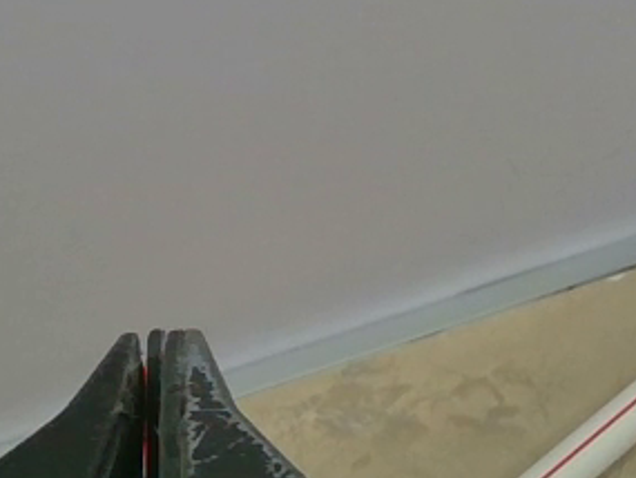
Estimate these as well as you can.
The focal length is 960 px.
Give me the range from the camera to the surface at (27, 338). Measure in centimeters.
55.5

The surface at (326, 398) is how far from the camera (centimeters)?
59.6

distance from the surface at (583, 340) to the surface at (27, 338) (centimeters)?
33.6

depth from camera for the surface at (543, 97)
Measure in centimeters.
56.6

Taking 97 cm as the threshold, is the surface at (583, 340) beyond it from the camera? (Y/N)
N.

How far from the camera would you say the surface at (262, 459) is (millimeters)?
94

